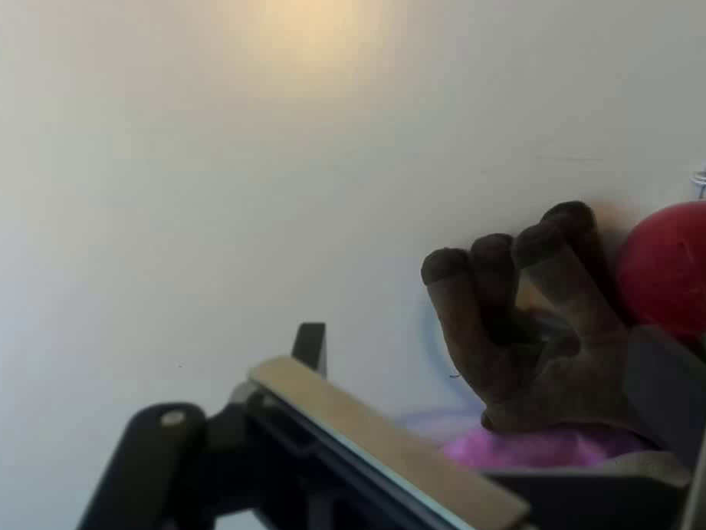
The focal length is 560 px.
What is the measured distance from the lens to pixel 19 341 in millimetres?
443

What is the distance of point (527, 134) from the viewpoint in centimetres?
33.4

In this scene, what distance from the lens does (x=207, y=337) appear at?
16.14 inches

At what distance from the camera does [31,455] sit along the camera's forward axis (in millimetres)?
469

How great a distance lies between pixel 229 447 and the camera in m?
0.103

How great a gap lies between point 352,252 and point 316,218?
0.106ft

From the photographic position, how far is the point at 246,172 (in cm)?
37.1

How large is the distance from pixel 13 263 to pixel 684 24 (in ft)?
1.533

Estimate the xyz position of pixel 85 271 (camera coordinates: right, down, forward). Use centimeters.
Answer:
(-19.3, 0.5, 41.4)

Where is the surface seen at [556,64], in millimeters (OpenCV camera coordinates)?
(117, -116, 320)

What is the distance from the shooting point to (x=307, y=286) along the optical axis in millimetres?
385

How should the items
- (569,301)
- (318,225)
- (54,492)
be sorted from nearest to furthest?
(569,301)
(318,225)
(54,492)

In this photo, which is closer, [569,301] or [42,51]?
[569,301]

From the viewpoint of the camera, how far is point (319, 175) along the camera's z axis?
362mm

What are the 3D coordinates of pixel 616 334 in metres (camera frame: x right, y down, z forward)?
(0.143, 0.037, 0.300)

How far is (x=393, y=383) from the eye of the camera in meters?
0.392

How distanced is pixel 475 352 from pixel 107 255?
0.869 feet

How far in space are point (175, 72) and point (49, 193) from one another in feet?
0.423

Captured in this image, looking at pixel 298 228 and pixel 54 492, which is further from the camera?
pixel 54 492

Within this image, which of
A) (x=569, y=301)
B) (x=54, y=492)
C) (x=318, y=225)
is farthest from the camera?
(x=54, y=492)

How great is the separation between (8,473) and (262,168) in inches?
13.62

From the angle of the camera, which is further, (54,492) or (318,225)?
(54,492)

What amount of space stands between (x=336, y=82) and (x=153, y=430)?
0.283 meters
